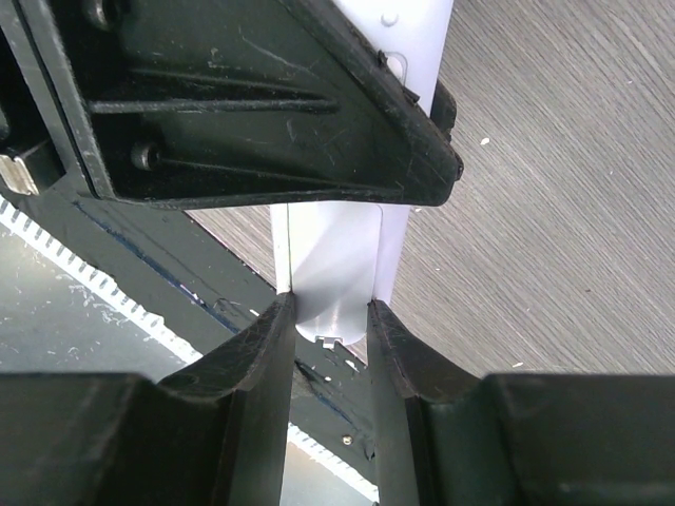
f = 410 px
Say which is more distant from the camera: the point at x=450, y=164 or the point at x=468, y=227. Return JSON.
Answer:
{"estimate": "point at x=468, y=227"}
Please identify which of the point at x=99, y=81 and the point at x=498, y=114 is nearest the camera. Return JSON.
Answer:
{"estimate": "point at x=99, y=81"}
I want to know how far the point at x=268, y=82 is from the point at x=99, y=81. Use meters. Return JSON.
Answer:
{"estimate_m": 0.033}
